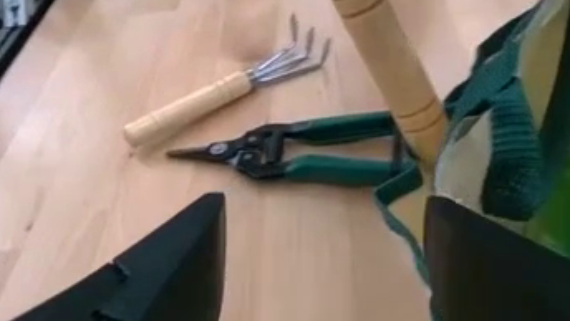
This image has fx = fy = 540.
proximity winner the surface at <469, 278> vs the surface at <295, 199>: The surface at <469, 278>.
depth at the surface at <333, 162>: 31.1 centimetres.
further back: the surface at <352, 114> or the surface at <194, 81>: The surface at <194, 81>.
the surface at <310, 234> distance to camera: 29.2 centimetres.
